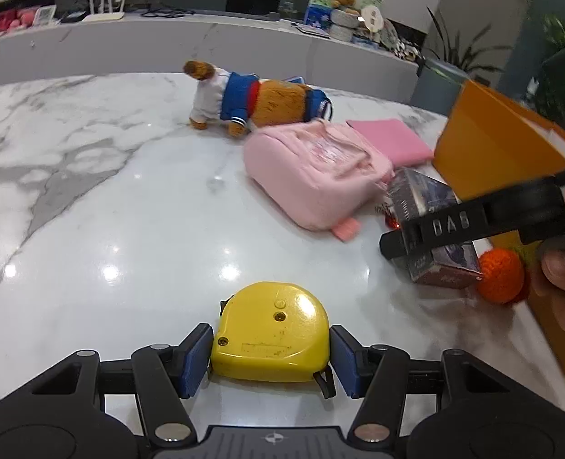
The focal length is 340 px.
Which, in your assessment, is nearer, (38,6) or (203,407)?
(203,407)

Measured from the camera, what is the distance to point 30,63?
3.825ft

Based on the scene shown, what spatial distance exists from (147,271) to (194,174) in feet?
0.340

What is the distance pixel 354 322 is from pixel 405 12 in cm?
205.3

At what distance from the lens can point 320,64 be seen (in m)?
1.548

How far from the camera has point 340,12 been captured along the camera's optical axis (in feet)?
4.823

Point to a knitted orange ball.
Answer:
(502, 275)

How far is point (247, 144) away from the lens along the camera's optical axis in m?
0.253

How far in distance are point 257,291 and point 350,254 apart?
10.0 cm

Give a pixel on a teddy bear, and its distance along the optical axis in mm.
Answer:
(259,96), 297 mm

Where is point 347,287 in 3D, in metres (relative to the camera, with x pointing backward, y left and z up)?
(-0.211, -0.042, -0.037)

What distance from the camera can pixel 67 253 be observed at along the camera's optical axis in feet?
0.595

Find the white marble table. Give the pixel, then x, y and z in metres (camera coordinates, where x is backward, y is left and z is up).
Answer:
(59,230), at (-0.193, 0.149, 0.002)

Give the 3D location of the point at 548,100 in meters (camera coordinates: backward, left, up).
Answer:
(-1.870, -2.041, 1.036)

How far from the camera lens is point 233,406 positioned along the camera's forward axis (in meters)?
0.142

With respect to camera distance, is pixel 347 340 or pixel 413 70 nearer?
pixel 347 340

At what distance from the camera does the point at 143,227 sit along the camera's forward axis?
0.212m

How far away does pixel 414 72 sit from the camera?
5.338 ft

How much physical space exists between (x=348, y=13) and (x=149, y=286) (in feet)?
5.814

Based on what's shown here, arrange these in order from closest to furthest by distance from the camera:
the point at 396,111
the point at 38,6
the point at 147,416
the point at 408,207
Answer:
the point at 147,416 < the point at 408,207 < the point at 396,111 < the point at 38,6
